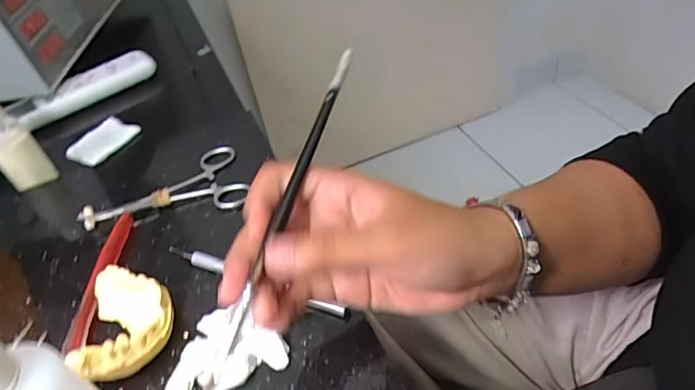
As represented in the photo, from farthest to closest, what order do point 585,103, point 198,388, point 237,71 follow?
point 585,103, point 237,71, point 198,388

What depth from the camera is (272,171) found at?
250 millimetres

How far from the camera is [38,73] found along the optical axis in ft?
1.689

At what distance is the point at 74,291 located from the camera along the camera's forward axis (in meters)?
0.340

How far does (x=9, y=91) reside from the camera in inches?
20.81

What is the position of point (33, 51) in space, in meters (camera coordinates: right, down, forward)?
(-0.319, -0.145, 0.519)

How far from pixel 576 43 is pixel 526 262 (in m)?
1.631

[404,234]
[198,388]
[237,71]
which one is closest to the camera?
[404,234]

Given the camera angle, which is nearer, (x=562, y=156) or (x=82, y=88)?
(x=82, y=88)

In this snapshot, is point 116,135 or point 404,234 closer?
point 404,234

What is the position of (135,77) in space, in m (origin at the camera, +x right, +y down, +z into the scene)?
(-0.239, -0.133, 0.577)

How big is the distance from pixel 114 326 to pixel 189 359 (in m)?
0.059

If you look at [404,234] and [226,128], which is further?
[226,128]

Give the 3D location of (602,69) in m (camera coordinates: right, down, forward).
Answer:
(0.840, -0.413, 1.681)

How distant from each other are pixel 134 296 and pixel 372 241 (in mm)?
161

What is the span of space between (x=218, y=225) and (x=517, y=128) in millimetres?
1513

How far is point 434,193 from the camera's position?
5.701 feet

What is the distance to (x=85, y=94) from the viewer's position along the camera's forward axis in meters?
0.550

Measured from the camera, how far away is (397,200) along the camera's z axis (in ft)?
0.801

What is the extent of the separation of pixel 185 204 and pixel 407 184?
1.395 m

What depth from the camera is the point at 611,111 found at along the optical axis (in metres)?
1.690

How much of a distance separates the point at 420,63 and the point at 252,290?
4.273ft

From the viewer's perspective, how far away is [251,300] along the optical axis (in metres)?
0.222
